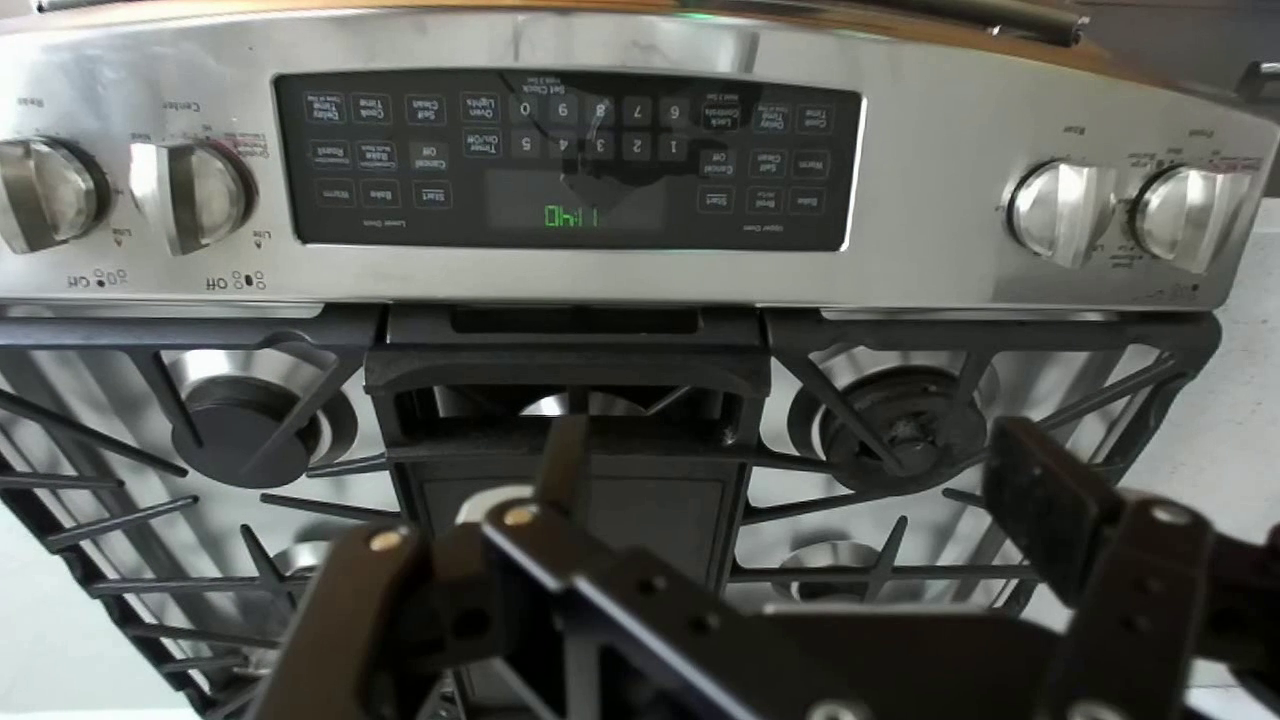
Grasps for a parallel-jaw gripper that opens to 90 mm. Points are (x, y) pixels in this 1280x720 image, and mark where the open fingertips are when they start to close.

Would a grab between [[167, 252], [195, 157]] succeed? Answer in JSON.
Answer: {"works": false, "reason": "slips"}

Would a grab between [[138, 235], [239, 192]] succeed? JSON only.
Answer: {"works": true}

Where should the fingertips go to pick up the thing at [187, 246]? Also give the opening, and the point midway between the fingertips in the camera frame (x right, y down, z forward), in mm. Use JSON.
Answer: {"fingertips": [[129, 207], [214, 186]], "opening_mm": 46, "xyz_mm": [-228, -79, 352]}

